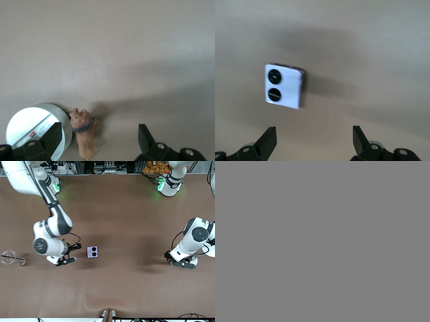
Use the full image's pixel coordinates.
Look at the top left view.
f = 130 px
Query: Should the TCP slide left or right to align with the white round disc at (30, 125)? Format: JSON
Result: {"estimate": "left"}
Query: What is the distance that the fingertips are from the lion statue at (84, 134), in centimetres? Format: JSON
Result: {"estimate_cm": 5.3}
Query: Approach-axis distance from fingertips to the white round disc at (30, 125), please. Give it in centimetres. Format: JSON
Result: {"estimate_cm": 8.0}
